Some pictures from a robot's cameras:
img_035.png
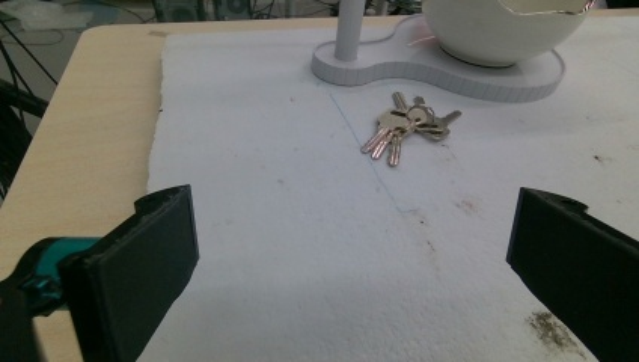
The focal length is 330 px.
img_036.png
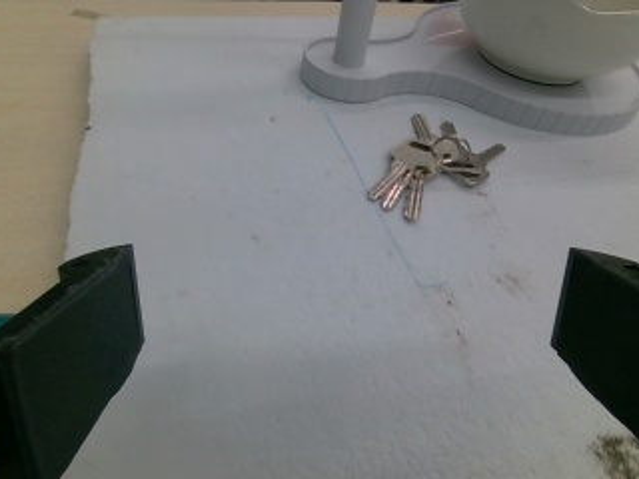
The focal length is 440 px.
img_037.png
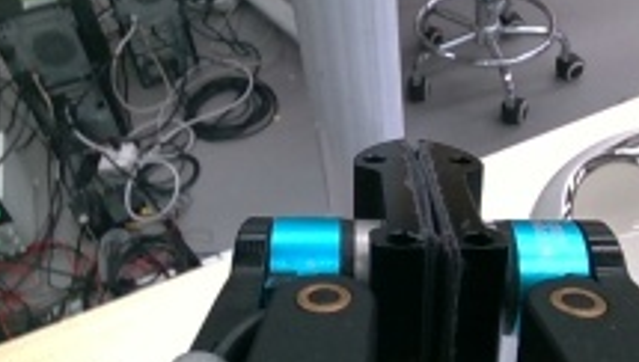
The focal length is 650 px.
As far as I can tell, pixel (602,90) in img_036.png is 30.2 cm from the camera.
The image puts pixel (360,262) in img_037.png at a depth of 8.7 cm.
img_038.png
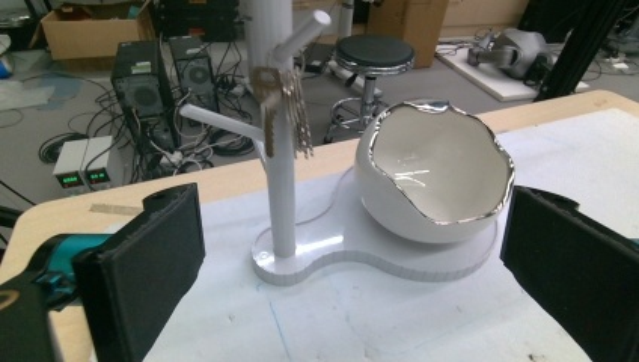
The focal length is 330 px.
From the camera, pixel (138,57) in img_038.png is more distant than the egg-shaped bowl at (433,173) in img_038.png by 102.5 cm.
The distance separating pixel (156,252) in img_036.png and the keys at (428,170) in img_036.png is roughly 14.3 cm.
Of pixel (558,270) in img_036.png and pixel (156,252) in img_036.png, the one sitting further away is pixel (558,270) in img_036.png.
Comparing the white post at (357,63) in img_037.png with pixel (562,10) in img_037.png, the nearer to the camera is the white post at (357,63) in img_037.png.
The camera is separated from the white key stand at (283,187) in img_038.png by 23.1 cm.
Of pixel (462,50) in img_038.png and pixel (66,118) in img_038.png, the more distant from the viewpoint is pixel (462,50) in img_038.png.
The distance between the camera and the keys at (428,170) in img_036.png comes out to 23.2 cm.
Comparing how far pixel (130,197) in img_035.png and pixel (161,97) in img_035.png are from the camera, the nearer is pixel (130,197) in img_035.png.
